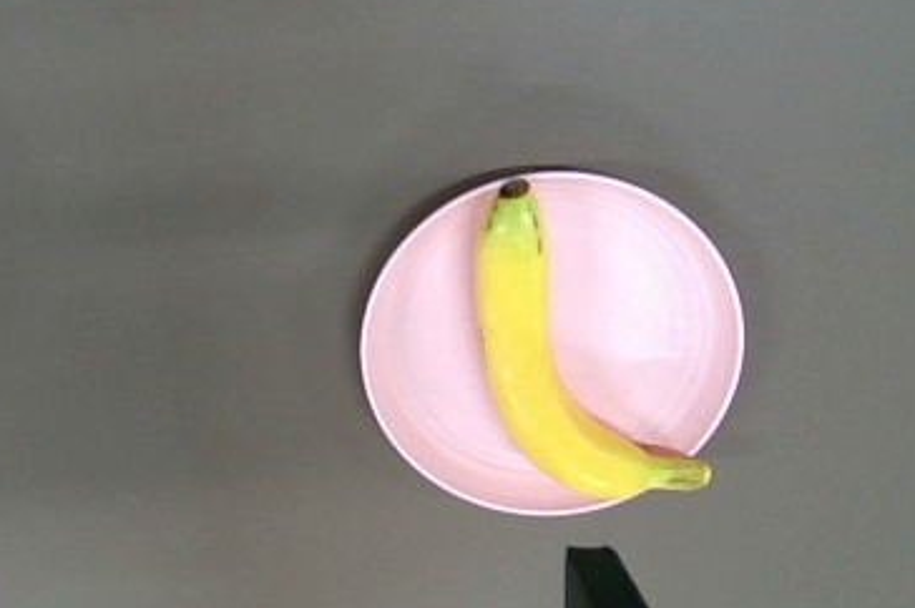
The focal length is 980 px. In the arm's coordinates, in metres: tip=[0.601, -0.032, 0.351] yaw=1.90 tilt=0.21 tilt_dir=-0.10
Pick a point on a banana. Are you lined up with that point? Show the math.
Banana: at (569, 445)
Spot straight below the gripper: (374, 122)
Offset right in the image: about 0.107 m
Offset up in the image: about -0.170 m
Image right, in the arm's axes = (cos(yaw), sin(yaw)) = (cos(1.90), sin(1.90)) = (-0.323, 0.946)
Image up, in the arm's axes = (-sin(yaw), cos(yaw)) = (-0.946, -0.323)
Move = offset right * image right + offset up * image up = 0.107 * (-0.323, 0.946) + (-0.170) * (-0.946, -0.323) = (0.126, 0.156) m
New position = tip + move = (0.601, -0.032) + (0.126, 0.156) = (0.727, 0.124) m
Length of the move = sqrt(0.126^2 + 0.156^2) = 0.201 m
Lined up (within 0.02 m)? 0.201 >= 0.02, so no
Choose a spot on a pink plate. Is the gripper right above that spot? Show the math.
Pink plate: at (647, 322)
Spot straight below the gripper: (374, 122)
Offset right in the image: about 0.148 m
Offset up in the image: about -0.108 m
Image right, in the arm's axes = (cos(yaw), sin(yaw)) = (cos(1.90), sin(1.90)) = (-0.323, 0.946)
Image up, in the arm's axes = (-sin(yaw), cos(yaw)) = (-0.946, -0.323)
Move = offset right * image right + offset up * image up = 0.148 * (-0.323, 0.946) + (-0.108) * (-0.946, -0.323) = (0.054, 0.175) m
New position = tip + move = (0.601, -0.032) + (0.054, 0.175) = (0.655, 0.143) m
Length of the move = sqrt(0.054^2 + 0.175^2) = 0.183 m
Lined up (within 0.02 m)? 0.183 >= 0.02, so no
